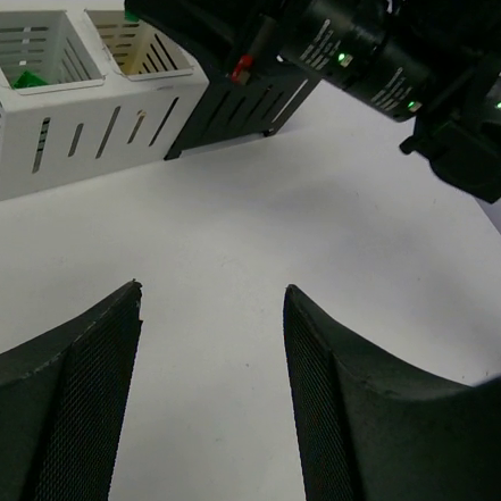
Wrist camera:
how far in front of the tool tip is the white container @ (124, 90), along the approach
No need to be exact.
about 0.24 meters
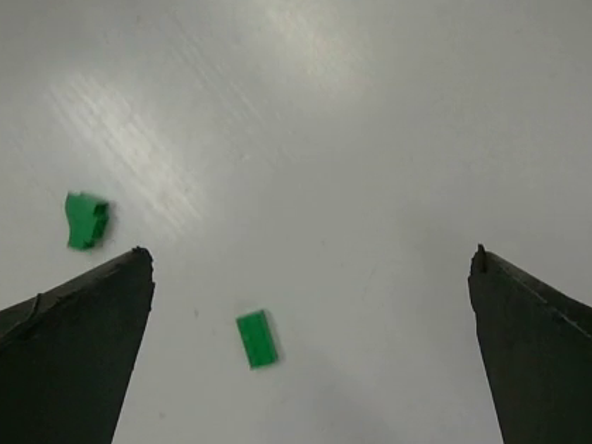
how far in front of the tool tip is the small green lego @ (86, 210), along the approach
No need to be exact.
about 0.12 meters
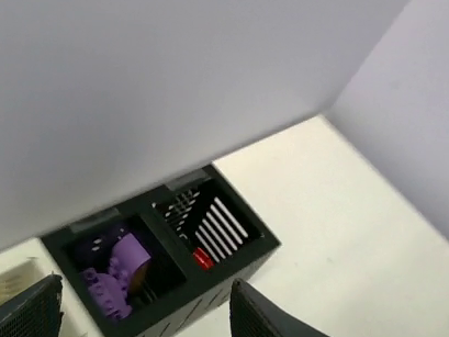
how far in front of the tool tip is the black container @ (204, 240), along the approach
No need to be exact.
about 0.21 meters
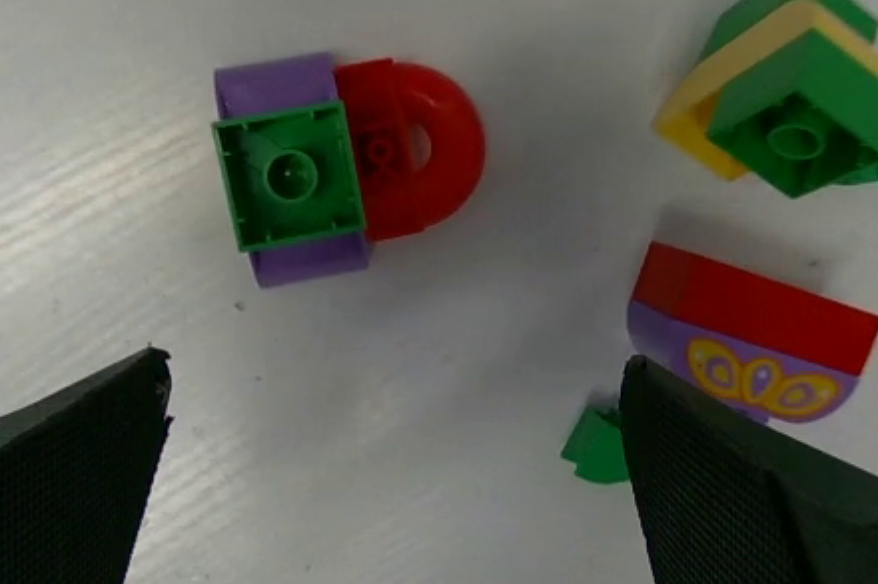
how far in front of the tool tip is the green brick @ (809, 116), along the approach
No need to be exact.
about 0.07 meters
